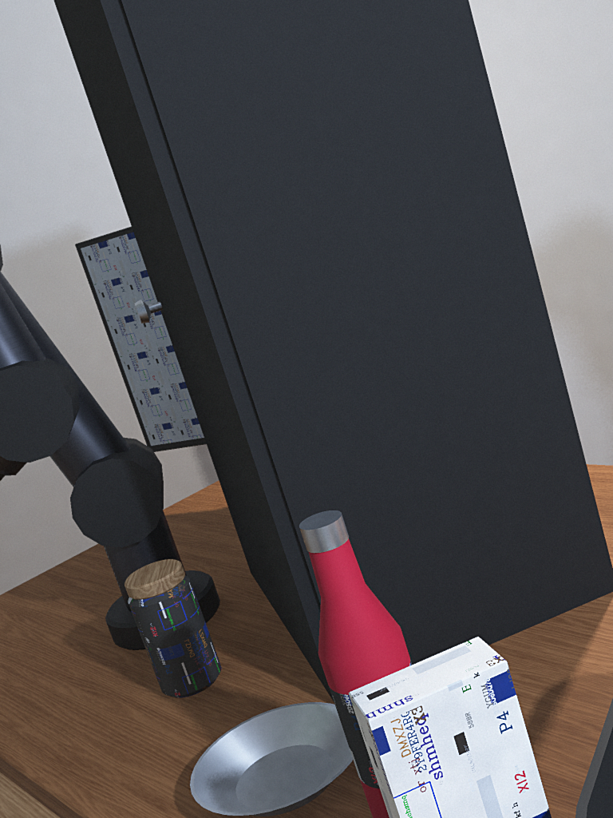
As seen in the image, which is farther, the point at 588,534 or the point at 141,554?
the point at 141,554

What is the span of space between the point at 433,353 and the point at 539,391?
4.24 inches

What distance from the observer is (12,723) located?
1.067m

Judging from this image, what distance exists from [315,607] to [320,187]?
14.05 inches

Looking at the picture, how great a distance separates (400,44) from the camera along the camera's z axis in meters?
0.817

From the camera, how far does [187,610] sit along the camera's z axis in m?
0.989

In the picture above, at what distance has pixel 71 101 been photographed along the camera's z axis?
3170 millimetres

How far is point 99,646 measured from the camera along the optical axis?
46.95 inches

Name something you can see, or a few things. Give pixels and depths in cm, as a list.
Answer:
- jar (172, 629): 98.1 cm

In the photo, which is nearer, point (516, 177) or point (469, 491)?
point (469, 491)

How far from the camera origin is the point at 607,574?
942 millimetres

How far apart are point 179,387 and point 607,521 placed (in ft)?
2.416

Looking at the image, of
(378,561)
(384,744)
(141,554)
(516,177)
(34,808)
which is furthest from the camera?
(516,177)

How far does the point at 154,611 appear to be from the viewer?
976 mm

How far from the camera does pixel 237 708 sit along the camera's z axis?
3.117 feet

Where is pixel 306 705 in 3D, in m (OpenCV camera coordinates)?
(0.000, 0.255, 0.870)

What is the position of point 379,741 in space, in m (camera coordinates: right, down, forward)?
(0.041, 0.185, 0.562)

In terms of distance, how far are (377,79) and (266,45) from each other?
0.095 metres
